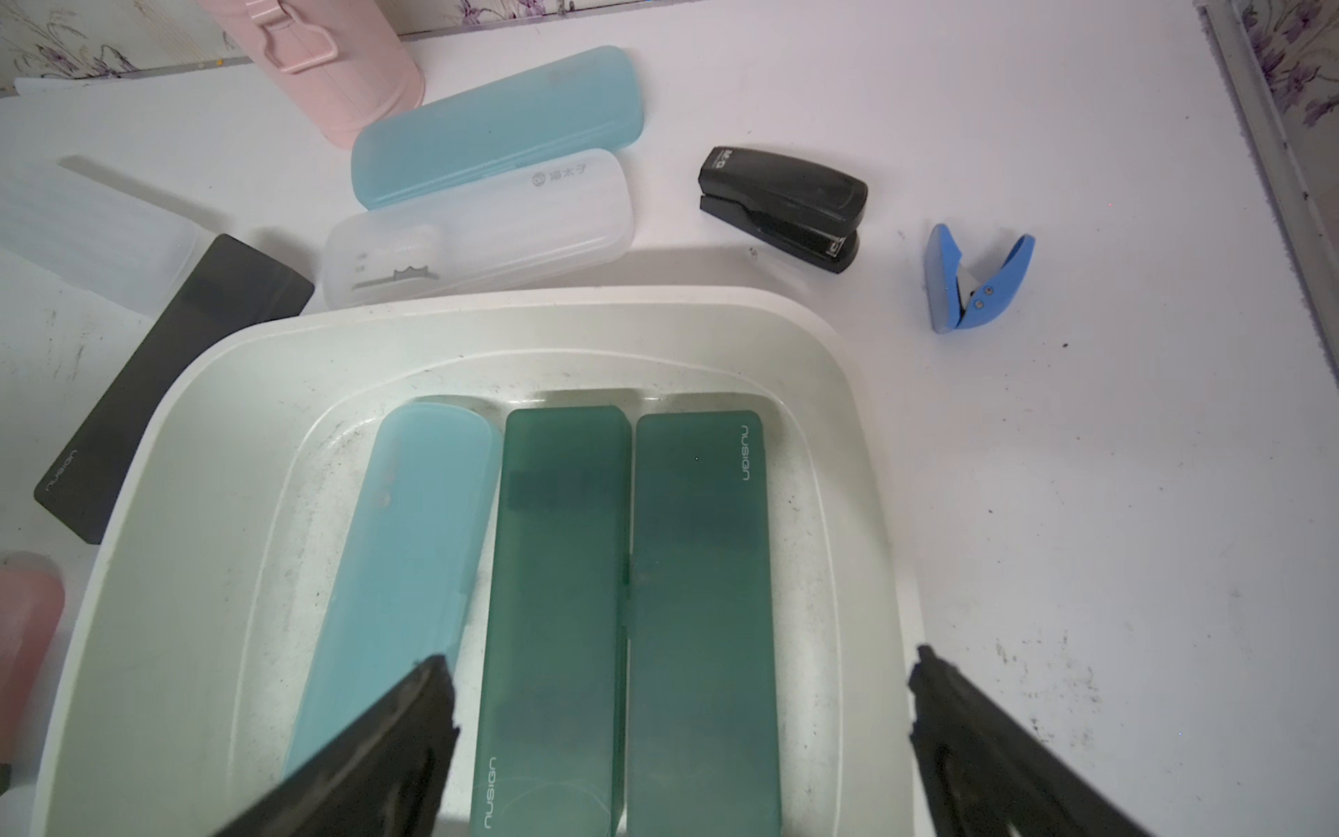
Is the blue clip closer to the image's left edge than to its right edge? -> No
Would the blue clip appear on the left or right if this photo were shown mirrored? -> Left
